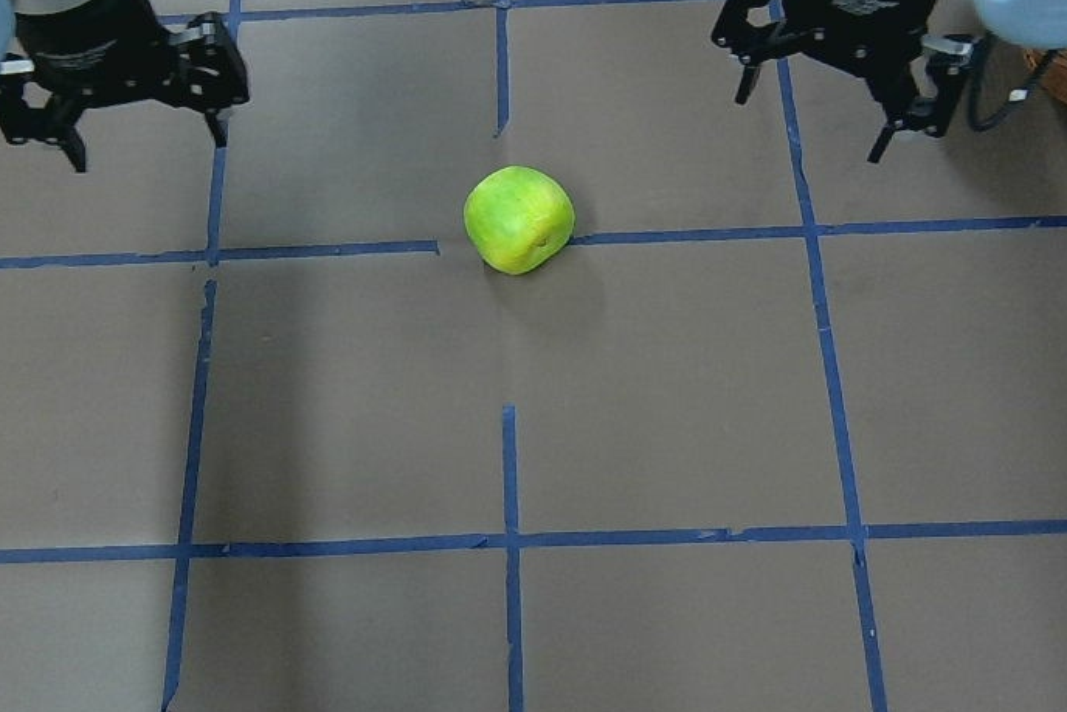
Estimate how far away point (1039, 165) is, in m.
0.887
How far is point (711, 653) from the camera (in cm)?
74.6
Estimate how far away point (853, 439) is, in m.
0.803
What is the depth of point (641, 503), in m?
0.793
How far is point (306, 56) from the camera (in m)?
0.975
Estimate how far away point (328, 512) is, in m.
0.801
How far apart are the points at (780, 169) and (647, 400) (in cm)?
23.1
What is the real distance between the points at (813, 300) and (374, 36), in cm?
44.7
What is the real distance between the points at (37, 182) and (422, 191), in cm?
33.6
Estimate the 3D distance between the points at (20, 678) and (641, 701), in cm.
43.5
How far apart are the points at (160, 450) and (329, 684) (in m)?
0.220
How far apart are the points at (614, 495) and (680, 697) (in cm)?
14.2
